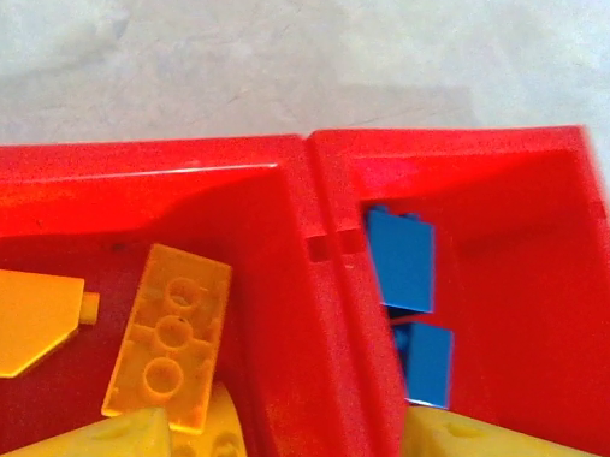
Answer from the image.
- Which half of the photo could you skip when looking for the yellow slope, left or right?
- right
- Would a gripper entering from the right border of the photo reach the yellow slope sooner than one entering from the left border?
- no
